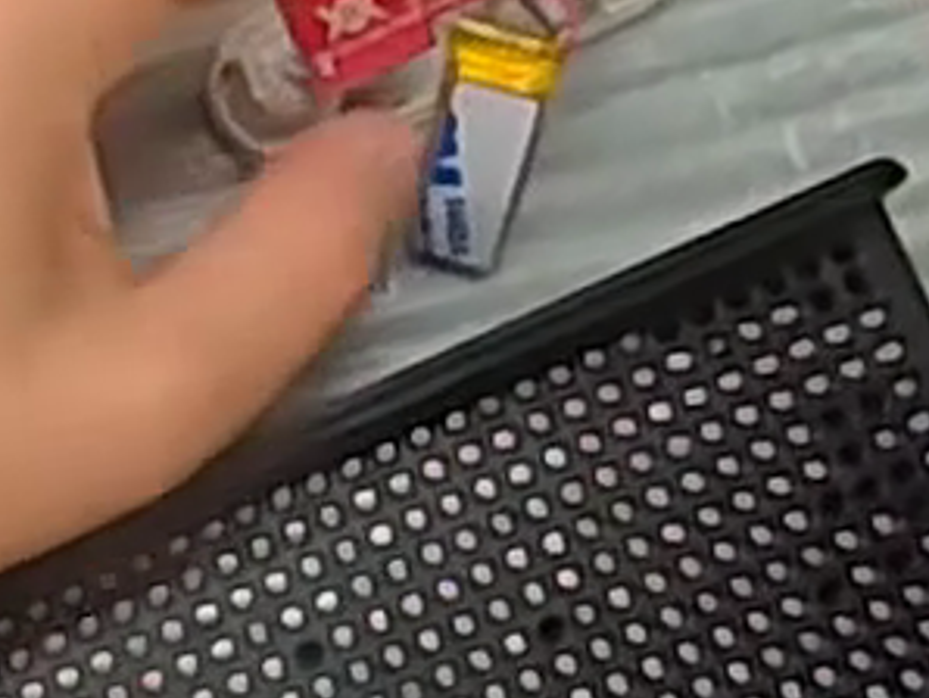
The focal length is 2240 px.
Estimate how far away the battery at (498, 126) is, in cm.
27.7
